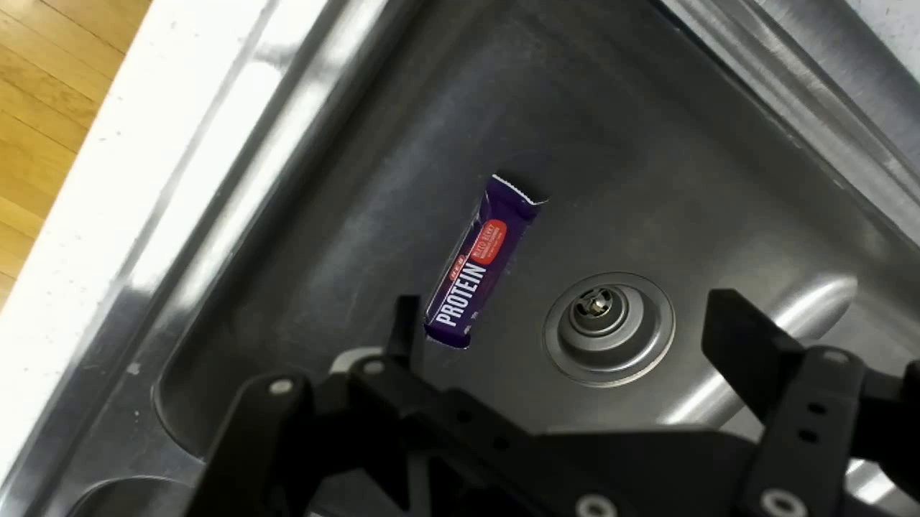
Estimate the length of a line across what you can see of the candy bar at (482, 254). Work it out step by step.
Real size: about 14.2 cm
Edges: (437, 340), (518, 188)
Size in pixels = sqrt((518 - 437)^2 + (340 - 188)^2) = 172 px
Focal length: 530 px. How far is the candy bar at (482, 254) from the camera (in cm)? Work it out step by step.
Distance = focal length * real size / size in pixels = 530 * 14.2 / 172 = 43.8 cm
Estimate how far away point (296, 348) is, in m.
0.41
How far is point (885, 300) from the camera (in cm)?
42.4
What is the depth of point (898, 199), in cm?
32.2
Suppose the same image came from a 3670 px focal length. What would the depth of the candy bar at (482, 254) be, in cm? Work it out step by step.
Distance = focal length * real size / size in pixels = 3670 * 14.2 / 172 = 303.0 cm
